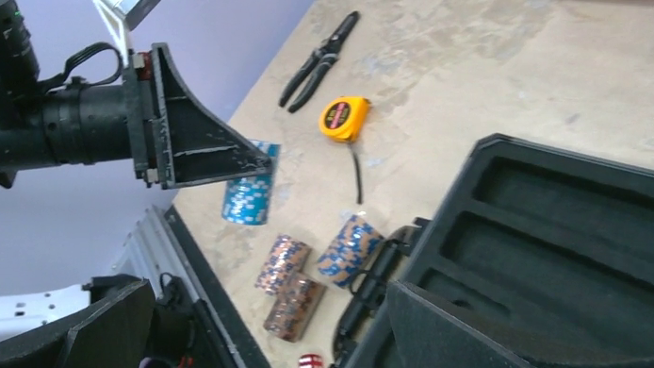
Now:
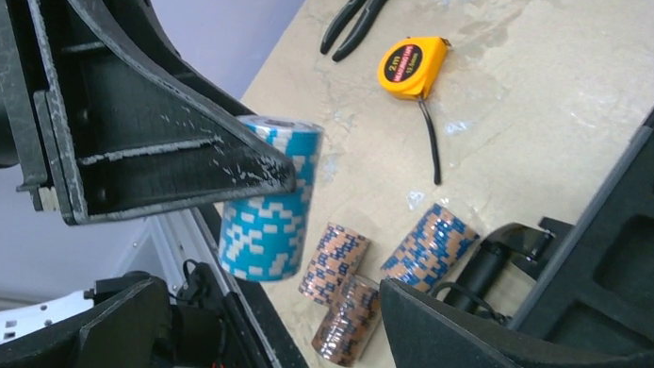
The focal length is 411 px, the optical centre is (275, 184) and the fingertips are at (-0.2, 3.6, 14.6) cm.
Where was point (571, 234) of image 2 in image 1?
[429, 225]
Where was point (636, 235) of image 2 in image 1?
[470, 226]
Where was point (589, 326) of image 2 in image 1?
[440, 284]
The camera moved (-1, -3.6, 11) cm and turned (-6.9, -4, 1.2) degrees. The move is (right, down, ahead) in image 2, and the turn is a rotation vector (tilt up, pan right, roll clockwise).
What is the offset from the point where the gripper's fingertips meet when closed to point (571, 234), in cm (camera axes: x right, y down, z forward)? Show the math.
In image 1: (429, 225)
Lens distortion: small
With the camera's turn undone = (429, 225) rotated by (6.9, 4, -1.2) degrees = (462, 172)
Disparity in x = 462 - 571 = -109 px
Pixels from centre = 462 - 275 = 187 px
Depth = (focal length * move right - pixels from centre * move ahead) / disparity = (411 * (-1) - 187 * 11) / (-109) = (-411 - 2057) / (-109) = -2468 / (-109) = 22.6 cm
Right of the camera ≈ 16.5 cm
Down from the camera ≈ 2.8 cm
From the fingertips = (right, down, depth) - fingertips = (16.5, 2.8, 22.6) - (-0.2, 3.6, 14.6) = (16.7, -0.8, 8.0) cm
Would closing now pinch that exact spot? no
